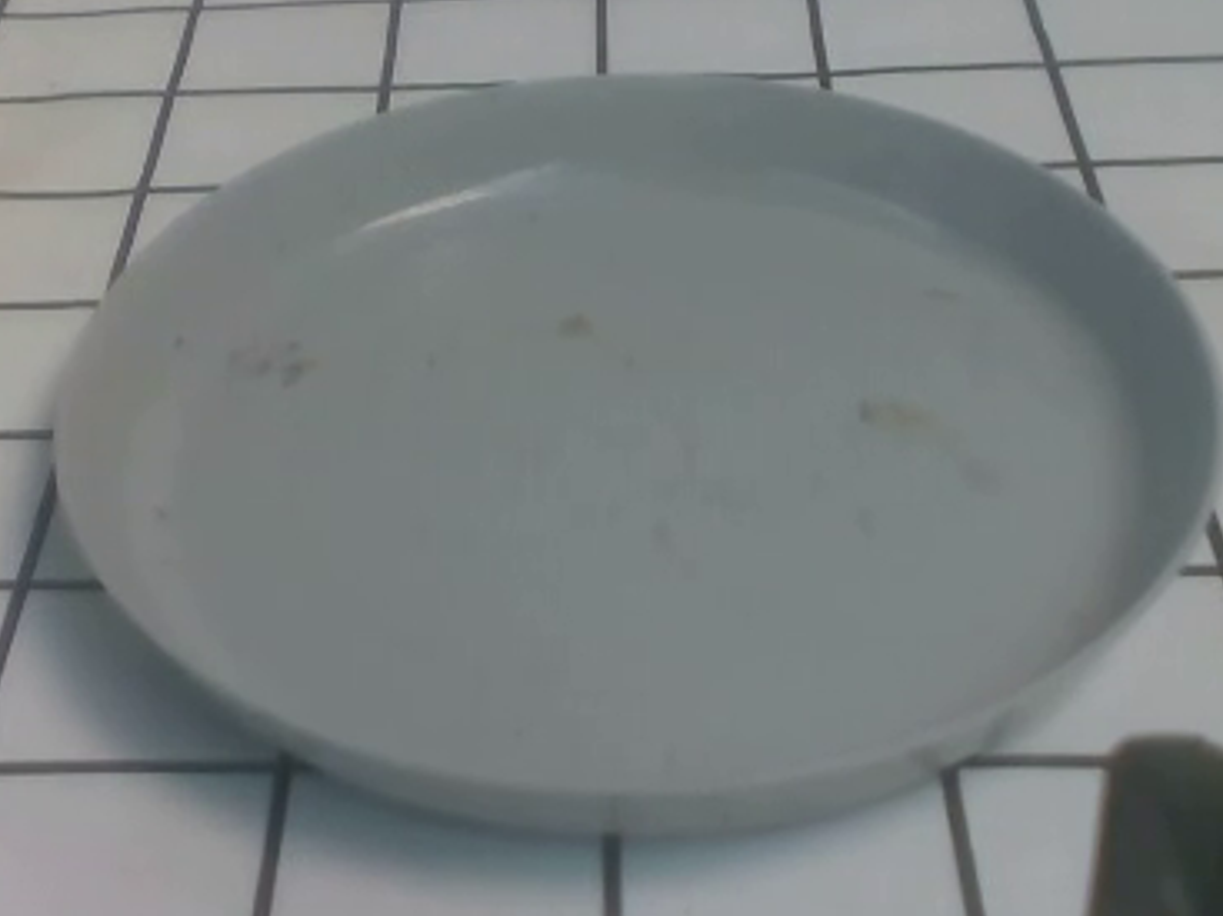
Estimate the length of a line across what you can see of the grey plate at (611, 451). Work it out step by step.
True size ≈ 18.3 cm
Edge pixels: (57, 436), (1213, 473)
Size in pixels = sqrt((1213 - 57)^2 + (473 - 436)^2) = 1157 px
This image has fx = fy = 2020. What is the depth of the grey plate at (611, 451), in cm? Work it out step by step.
Depth = focal length * true size / size in pixels = 2020 * 18.3 / 1157 = 31.9 cm
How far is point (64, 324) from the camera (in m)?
0.386
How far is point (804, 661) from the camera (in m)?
0.305
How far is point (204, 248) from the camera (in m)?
0.376
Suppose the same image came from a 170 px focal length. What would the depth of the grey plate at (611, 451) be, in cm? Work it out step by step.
Depth = focal length * true size / size in pixels = 170 * 18.3 / 1157 = 2.7 cm
